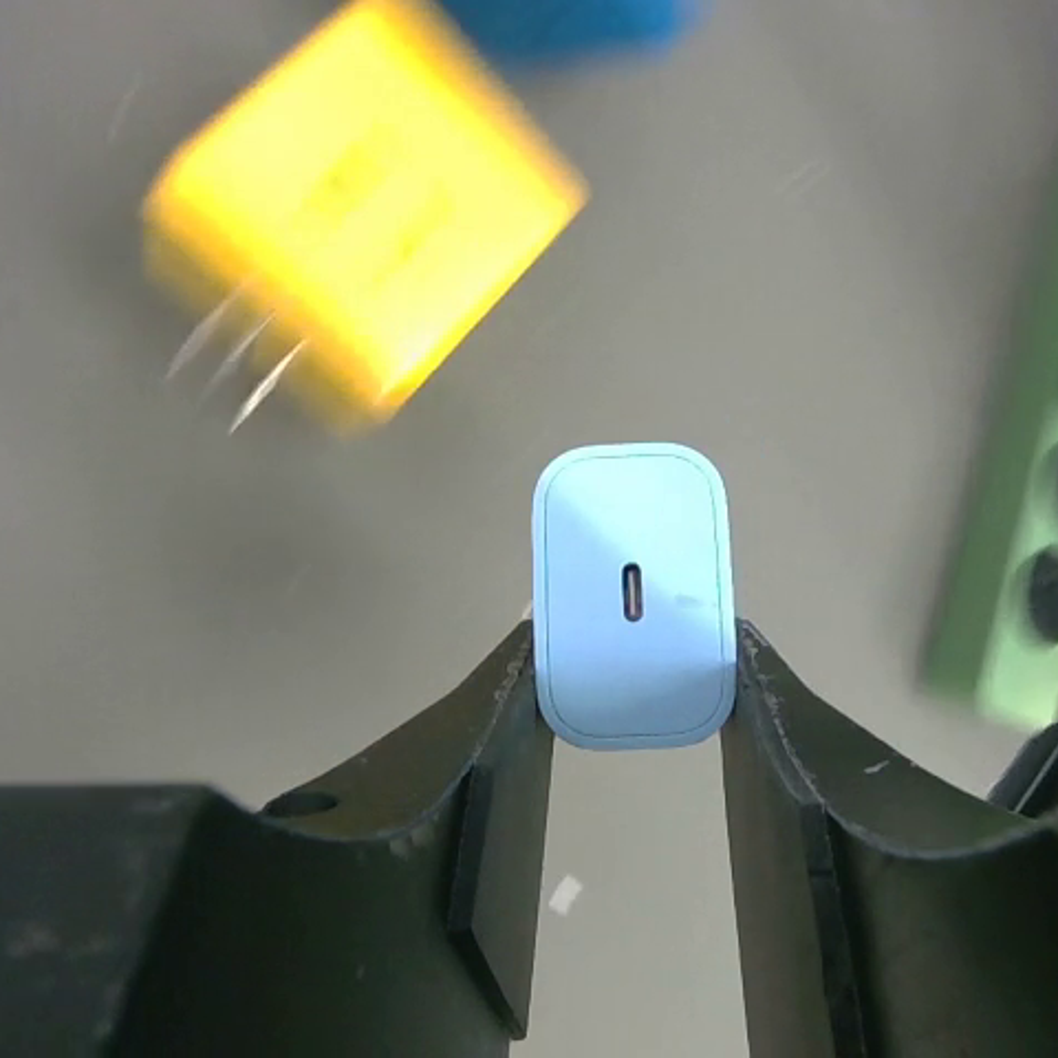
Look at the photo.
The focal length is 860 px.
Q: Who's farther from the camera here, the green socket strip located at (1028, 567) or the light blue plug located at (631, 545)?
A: the green socket strip
